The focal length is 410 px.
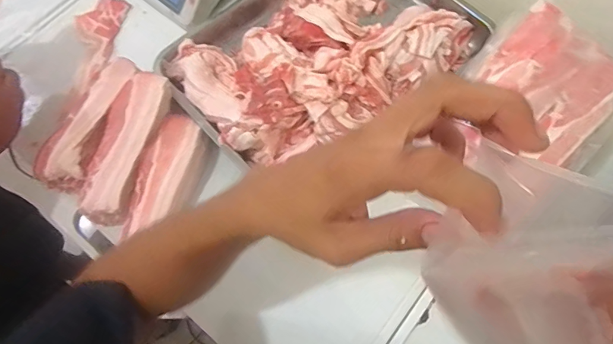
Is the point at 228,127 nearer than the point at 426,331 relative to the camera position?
No

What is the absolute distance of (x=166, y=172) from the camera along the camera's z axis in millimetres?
558

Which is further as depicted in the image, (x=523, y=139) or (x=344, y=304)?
(x=344, y=304)

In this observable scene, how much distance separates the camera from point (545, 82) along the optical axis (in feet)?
1.64

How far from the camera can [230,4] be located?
694 millimetres

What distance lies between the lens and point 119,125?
0.56 meters

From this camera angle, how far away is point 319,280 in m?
0.55

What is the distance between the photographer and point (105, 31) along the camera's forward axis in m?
0.71

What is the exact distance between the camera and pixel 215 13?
0.70 metres

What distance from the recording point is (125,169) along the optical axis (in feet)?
1.78

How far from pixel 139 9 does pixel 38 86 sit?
0.696 feet

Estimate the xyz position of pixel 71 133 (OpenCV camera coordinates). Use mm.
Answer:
(-322, -53, 559)

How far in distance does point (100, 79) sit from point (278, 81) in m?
0.25

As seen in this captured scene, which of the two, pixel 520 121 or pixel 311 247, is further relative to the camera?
pixel 311 247

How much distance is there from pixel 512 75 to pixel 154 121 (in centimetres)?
46.5

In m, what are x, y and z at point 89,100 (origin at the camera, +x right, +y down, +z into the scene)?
(-0.304, -0.101, 0.572)

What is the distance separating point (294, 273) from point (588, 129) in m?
0.40

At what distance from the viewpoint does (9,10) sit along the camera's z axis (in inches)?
28.29

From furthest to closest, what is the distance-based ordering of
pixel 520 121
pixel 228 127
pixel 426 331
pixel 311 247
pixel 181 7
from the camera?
pixel 181 7
pixel 228 127
pixel 426 331
pixel 311 247
pixel 520 121

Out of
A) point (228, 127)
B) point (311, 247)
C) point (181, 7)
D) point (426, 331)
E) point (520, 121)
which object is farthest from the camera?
point (181, 7)

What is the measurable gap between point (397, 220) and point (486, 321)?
10.1 centimetres

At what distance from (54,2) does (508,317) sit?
0.86 meters

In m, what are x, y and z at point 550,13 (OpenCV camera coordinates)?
(0.312, -0.203, 0.528)
